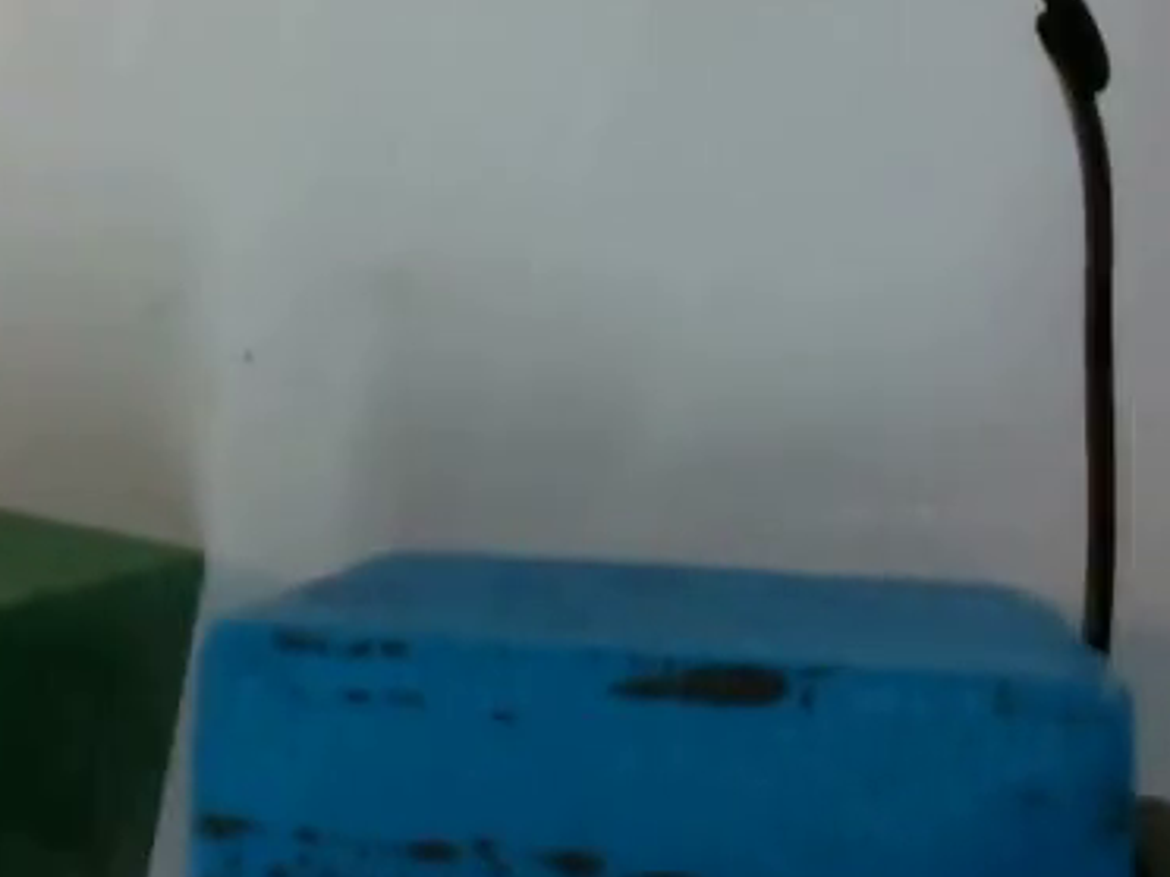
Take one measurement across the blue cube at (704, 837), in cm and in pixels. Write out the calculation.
Real size ≈ 5.0 cm
Edges: (190, 837), (1130, 837)
Apparent size = 1130 − 190 = 940 px
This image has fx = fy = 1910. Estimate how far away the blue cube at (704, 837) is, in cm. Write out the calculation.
Depth = focal length × real size / apparent size = 1910 × 5.0 / 940 = 10.2 cm
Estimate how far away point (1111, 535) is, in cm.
14.9
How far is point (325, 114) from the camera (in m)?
0.163
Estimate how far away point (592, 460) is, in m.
0.158
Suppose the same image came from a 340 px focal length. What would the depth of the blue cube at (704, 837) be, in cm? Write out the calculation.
Depth = focal length × real size / apparent size = 340 × 5.0 / 940 = 1.8 cm
